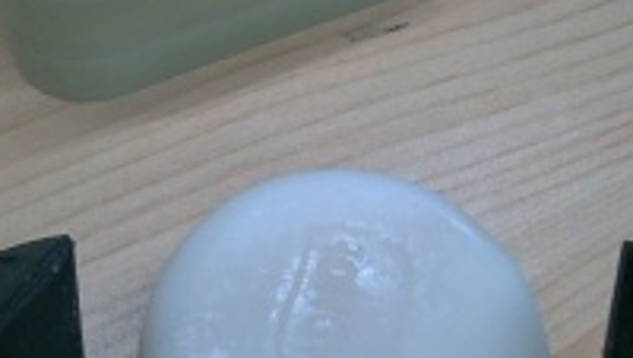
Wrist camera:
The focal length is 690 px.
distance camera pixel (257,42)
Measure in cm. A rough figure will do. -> Approximately 18 centimetres.
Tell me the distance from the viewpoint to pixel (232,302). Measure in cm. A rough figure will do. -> Estimated at 10 centimetres.
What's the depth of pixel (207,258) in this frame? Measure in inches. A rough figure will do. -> Estimated at 4 inches.
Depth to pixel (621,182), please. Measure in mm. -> 171 millimetres from the camera.
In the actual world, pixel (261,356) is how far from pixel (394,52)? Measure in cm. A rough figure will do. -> It comes to 11 centimetres.
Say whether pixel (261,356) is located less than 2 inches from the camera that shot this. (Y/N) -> N.
